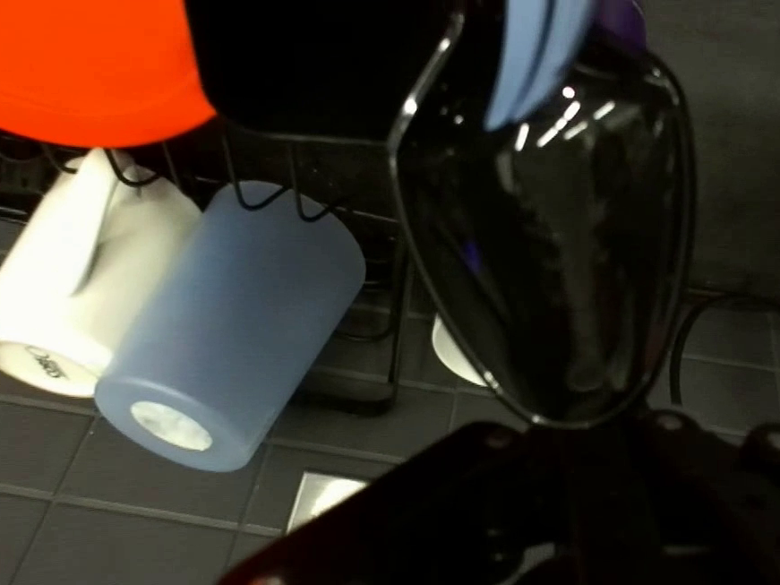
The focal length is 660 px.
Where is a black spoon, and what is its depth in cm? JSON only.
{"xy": [545, 270], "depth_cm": 11.5}
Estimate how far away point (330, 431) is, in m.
0.360
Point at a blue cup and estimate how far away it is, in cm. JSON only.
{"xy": [233, 322], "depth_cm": 28.7}
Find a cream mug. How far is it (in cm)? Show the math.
Position in the image: (71, 277)
Edge pixels: (15, 379), (136, 187)
Size in pixels = sqrt((136 - 15)^2 + (379 - 187)^2) = 227 px
True size: about 10.6 cm
Distance from the camera = focal length * true size / size in pixels = 660 * 10.6 / 227 = 30.8 cm
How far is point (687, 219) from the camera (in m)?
0.115
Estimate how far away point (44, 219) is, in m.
0.298
